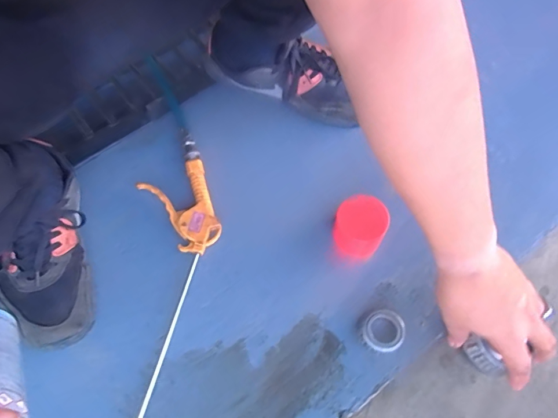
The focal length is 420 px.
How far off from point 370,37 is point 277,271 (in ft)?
1.096

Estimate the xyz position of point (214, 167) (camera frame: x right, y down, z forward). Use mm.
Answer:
(-97, -63, 624)

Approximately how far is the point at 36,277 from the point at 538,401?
58.0 centimetres

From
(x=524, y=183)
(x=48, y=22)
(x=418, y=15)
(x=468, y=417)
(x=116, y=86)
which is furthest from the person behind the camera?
(x=116, y=86)

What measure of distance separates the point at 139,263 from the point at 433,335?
14.87 inches

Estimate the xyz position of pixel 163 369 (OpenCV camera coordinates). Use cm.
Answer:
(-13.5, 18.7, 48.1)

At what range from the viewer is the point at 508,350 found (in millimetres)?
396

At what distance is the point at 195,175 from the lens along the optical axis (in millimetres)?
580

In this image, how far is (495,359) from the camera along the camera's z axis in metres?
0.425

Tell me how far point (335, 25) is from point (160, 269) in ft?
1.225

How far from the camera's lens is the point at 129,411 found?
18.46 inches

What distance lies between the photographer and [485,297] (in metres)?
0.377

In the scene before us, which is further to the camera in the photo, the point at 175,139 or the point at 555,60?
the point at 555,60

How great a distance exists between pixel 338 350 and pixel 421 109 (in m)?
0.305

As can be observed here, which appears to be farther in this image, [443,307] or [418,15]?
[443,307]

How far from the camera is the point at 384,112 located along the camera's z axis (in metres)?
0.329

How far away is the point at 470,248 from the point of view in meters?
0.366

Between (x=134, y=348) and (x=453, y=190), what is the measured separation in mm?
398

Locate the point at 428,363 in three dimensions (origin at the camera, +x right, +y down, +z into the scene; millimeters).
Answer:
(173, 179, 484)

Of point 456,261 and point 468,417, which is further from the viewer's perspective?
point 468,417

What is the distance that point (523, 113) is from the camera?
25.93 inches

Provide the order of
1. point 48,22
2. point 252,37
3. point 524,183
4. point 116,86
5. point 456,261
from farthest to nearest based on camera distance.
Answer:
point 116,86
point 524,183
point 252,37
point 456,261
point 48,22

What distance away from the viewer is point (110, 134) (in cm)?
63.2
